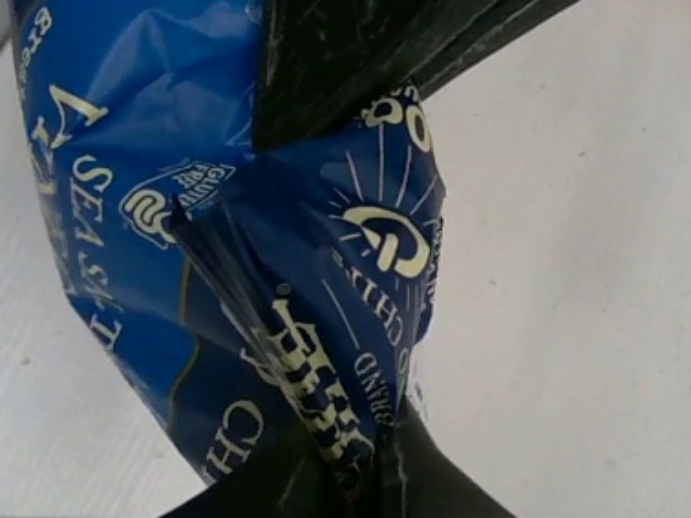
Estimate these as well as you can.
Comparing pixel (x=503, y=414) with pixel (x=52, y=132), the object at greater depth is pixel (x=503, y=414).
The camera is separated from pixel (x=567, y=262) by 15.1 inches.
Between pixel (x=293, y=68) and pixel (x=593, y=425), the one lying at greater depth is pixel (x=593, y=425).
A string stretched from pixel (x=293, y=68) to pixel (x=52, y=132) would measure 2.0 inches.
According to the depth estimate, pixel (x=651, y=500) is 14.7 inches from the camera.
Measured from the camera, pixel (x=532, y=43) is 15.8 inches away.
